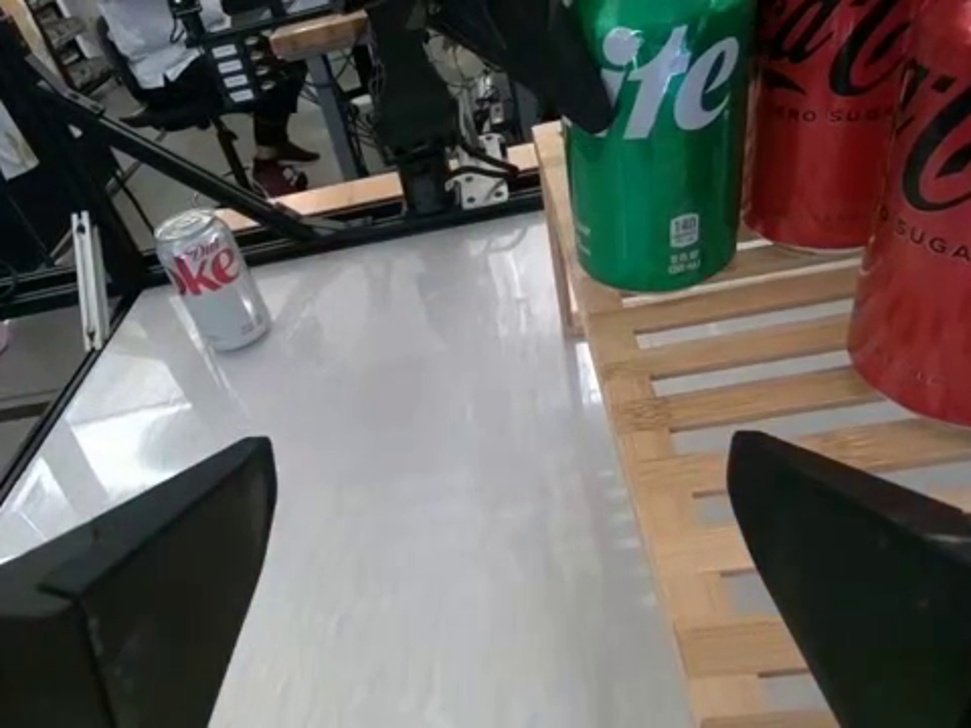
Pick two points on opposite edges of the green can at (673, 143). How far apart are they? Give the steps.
True size ≈ 6.2 cm
Edge pixels: (565, 136), (742, 149)
Apparent size = √((742 − 565)² + (149 − 136)²) = 177 px
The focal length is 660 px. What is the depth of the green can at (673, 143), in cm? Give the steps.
Depth = focal length × true size ÷ apparent size = 660 × 6.2 ÷ 177 = 23.1 cm
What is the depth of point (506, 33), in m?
0.218
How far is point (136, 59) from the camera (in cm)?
243.9
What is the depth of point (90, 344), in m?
0.698
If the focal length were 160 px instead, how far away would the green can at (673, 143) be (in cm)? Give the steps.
Depth = focal length × true size ÷ apparent size = 160 × 6.2 ÷ 177 = 5.6 cm
